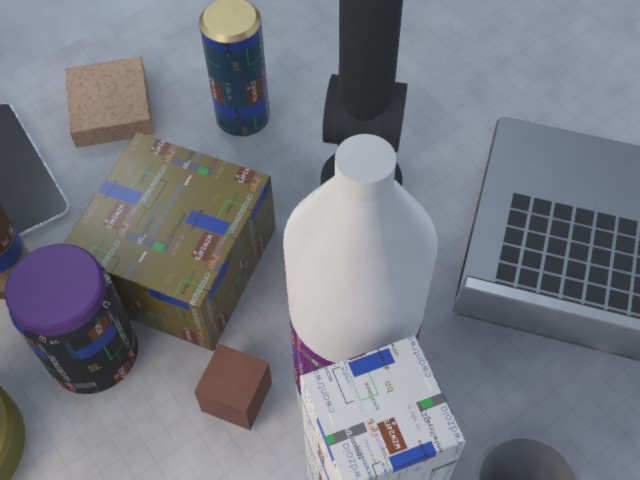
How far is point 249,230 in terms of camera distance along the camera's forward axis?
67.9 centimetres

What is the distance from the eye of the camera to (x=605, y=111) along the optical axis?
82.3 centimetres

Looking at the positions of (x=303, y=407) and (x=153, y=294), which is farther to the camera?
(x=153, y=294)

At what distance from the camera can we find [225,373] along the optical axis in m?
0.64

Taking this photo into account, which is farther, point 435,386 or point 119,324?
point 119,324

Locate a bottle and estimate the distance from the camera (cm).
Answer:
[356, 260], 43.6 cm

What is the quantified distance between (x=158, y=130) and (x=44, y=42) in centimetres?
115.1

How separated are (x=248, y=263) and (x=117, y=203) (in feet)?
0.39

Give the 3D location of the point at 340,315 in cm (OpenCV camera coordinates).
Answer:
(1.1, 4.2, 46.2)

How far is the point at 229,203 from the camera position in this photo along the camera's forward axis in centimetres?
67.1

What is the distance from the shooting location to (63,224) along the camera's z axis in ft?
2.49

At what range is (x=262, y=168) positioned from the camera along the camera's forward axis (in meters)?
0.79

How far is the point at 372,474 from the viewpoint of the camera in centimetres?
43.6

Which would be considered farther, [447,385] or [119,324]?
[447,385]

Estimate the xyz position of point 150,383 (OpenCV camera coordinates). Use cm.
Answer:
(-13.8, 11.7, 67.8)

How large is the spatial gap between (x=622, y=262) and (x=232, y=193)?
340 mm

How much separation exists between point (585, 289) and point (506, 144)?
163 mm

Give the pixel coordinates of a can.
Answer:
[236,66]

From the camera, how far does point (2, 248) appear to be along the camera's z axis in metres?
0.66
